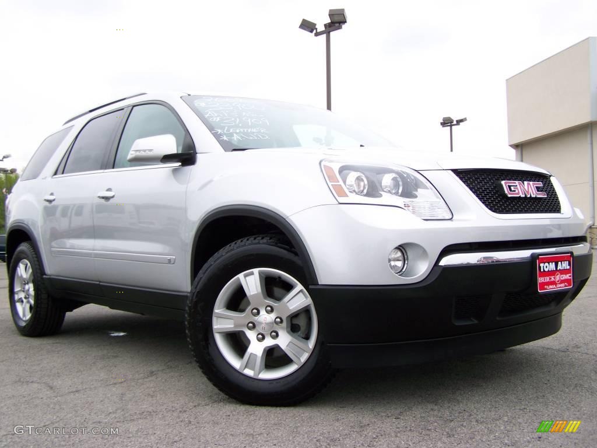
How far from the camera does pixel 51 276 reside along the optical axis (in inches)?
185

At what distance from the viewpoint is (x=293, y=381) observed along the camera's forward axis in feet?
8.98

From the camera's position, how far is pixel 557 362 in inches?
139

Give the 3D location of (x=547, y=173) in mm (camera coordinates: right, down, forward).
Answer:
(1389, -281, 3289)

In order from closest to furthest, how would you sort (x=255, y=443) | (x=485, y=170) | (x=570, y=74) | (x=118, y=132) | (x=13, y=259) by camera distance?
(x=255, y=443)
(x=485, y=170)
(x=118, y=132)
(x=13, y=259)
(x=570, y=74)

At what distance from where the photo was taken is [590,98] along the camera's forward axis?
72.4 feet

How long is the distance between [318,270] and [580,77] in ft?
76.6

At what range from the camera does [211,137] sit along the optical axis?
11.0 ft

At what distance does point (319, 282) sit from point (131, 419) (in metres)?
1.08

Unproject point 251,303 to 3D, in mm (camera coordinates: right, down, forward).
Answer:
(-228, 386, 2865)

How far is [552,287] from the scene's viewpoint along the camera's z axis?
2809 mm

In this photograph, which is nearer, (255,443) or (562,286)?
(255,443)

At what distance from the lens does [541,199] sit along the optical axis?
305 cm

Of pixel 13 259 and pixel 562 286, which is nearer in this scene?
pixel 562 286

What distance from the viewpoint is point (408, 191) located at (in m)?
2.65

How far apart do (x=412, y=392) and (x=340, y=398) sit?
0.38 m

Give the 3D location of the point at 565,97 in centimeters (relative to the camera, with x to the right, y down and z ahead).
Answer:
(1063, -506, 2353)

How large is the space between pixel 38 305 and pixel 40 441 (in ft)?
8.47

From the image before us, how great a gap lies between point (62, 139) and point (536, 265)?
4.06 meters

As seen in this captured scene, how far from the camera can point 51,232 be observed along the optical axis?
182 inches

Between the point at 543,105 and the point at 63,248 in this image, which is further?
the point at 543,105

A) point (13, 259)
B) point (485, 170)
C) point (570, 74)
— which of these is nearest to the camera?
point (485, 170)

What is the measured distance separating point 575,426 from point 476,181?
1.14 meters
